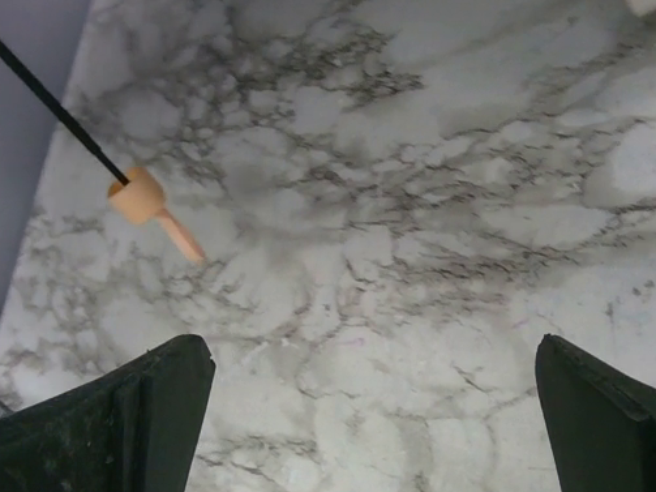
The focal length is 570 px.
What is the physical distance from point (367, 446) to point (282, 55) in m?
0.33

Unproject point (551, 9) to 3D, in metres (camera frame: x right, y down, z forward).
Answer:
(0.139, -0.147, 0.345)

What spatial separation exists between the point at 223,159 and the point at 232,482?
273 mm

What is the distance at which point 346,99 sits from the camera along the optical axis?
0.44m

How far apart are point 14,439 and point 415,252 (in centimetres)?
30.4

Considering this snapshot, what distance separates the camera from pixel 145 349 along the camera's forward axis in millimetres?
537

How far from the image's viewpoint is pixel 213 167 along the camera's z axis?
1.742 ft

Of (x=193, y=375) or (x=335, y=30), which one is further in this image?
(x=335, y=30)

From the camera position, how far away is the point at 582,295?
293mm

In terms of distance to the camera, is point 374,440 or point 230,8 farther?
point 230,8

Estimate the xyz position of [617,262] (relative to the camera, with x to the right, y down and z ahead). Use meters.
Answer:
(0.154, 0.009, 0.285)

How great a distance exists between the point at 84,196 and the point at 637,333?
1.964 feet

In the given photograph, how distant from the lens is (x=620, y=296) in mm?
281

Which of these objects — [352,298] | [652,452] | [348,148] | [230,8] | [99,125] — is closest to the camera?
[652,452]

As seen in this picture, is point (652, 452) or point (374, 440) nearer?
point (652, 452)

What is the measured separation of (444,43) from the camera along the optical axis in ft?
1.29

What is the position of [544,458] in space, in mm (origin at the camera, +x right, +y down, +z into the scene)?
(116, 114, 287)

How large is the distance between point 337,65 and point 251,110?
0.10m

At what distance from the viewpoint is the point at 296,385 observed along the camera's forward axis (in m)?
0.41

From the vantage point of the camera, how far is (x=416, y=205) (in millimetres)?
378

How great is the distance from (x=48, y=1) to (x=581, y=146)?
0.74 m

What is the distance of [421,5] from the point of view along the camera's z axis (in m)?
0.41

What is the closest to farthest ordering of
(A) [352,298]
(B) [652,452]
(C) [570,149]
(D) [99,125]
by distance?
(B) [652,452] < (C) [570,149] < (A) [352,298] < (D) [99,125]
